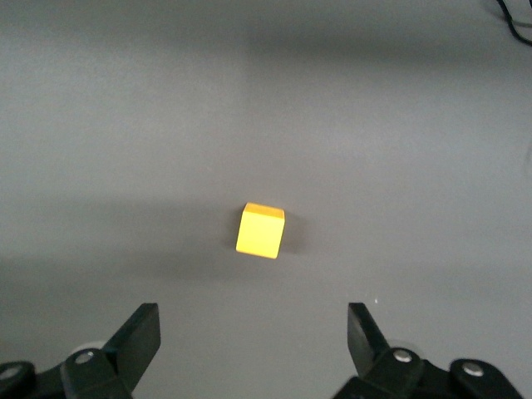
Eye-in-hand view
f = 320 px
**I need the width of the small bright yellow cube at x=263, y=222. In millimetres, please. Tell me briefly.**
Around 49 mm across.

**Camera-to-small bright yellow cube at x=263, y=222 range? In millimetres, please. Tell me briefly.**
Around 375 mm.

